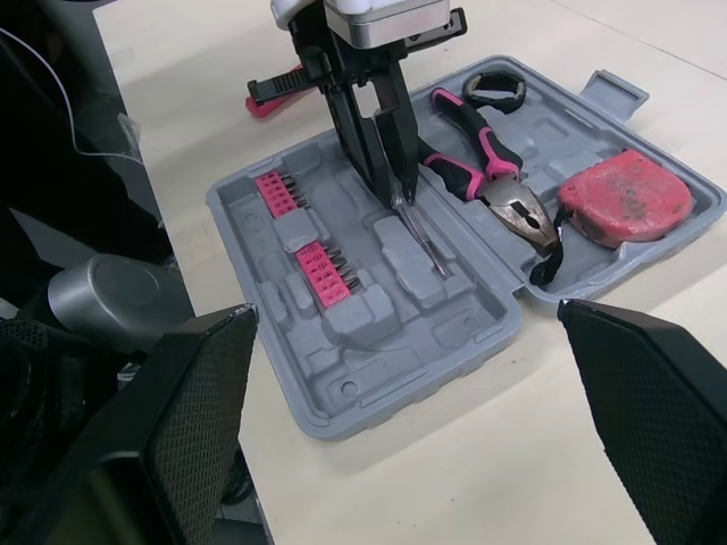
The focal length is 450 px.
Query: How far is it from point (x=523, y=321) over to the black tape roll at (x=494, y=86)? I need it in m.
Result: 0.194 meters
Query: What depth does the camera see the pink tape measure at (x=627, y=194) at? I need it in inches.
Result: 9.3 inches
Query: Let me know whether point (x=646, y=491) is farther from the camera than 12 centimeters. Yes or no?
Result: no
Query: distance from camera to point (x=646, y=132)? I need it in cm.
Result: 29.2 centimeters
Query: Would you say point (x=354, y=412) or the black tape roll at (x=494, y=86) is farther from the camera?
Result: the black tape roll at (x=494, y=86)
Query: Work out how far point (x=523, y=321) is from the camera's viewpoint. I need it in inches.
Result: 9.0 inches
